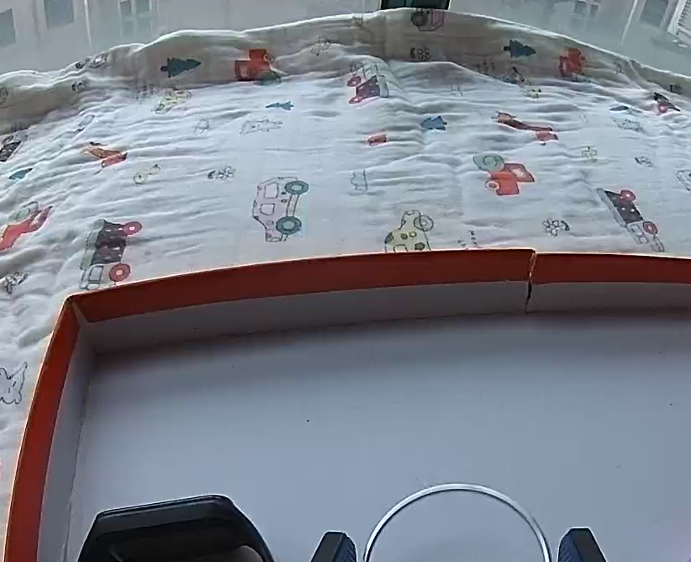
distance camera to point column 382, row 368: 0.19 m.
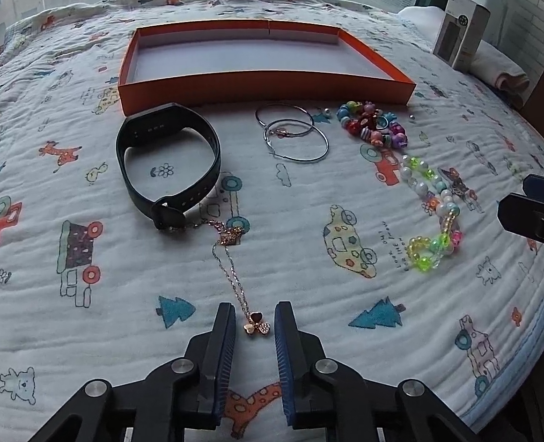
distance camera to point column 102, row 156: 0.18 m.
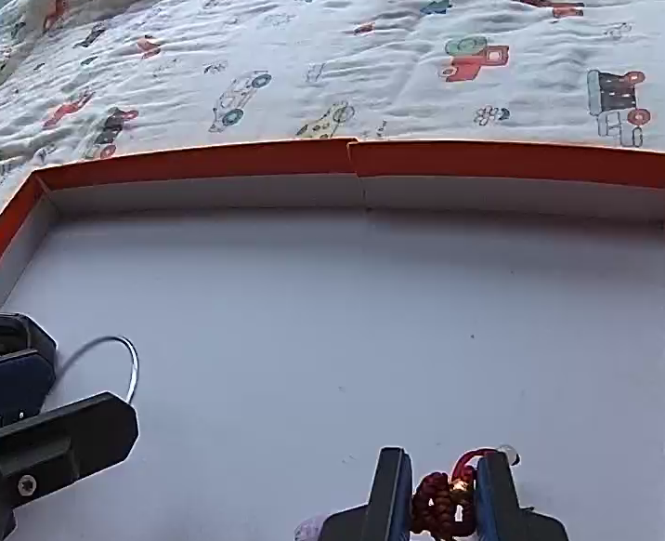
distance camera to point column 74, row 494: 0.18 m.
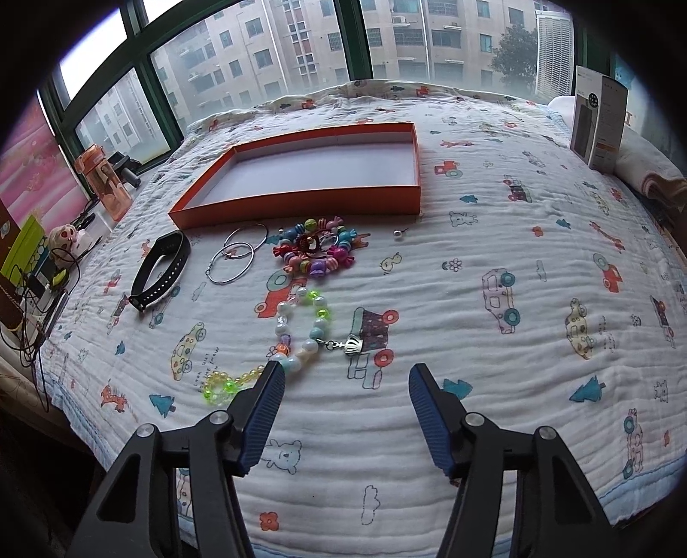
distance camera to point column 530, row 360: 0.13 m.
